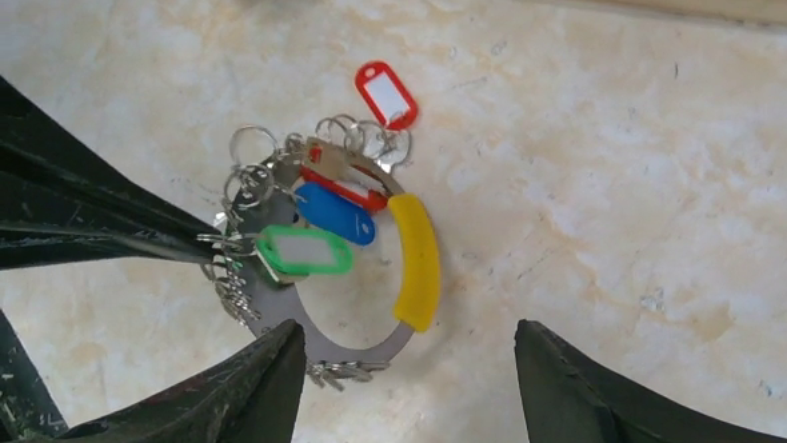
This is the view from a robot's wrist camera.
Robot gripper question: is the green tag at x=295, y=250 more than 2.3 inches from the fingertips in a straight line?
Yes
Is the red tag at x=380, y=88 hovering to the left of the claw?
Yes
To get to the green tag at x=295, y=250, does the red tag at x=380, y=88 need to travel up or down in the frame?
Down
